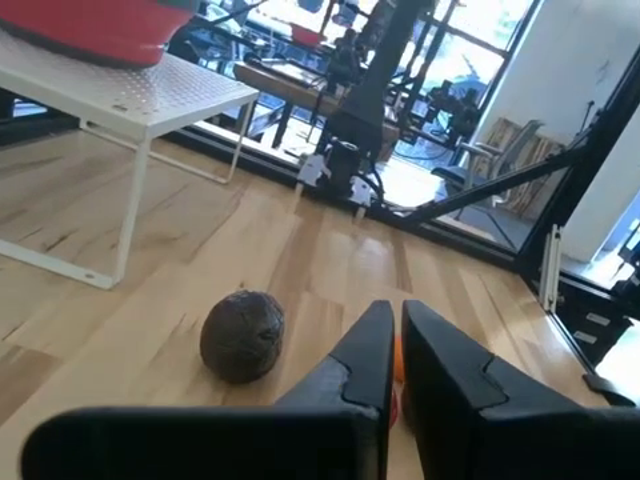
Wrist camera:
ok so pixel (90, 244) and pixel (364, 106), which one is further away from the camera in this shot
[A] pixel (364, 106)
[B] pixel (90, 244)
A
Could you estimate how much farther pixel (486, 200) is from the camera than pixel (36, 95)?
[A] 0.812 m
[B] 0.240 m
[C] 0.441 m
C
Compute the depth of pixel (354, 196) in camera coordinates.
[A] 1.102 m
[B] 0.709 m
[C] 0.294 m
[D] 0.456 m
B
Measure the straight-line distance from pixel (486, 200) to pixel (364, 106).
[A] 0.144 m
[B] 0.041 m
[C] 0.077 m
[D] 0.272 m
D
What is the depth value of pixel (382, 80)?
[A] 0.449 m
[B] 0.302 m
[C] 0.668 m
C
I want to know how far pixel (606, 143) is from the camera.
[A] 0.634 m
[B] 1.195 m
A
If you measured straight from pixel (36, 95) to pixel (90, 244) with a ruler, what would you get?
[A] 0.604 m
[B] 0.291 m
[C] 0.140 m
C
